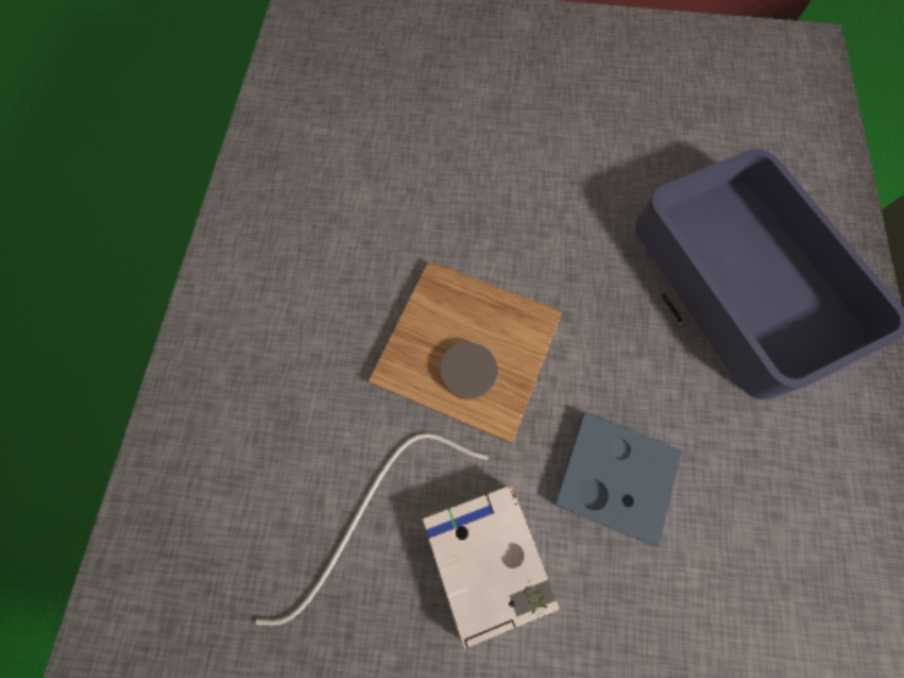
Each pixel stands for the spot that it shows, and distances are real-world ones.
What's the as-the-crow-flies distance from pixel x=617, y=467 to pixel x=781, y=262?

28.8 centimeters

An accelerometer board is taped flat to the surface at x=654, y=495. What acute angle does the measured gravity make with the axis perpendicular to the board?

0 degrees

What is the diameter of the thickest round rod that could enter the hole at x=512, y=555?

1.9 centimeters

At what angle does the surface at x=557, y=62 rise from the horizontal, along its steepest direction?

0 degrees

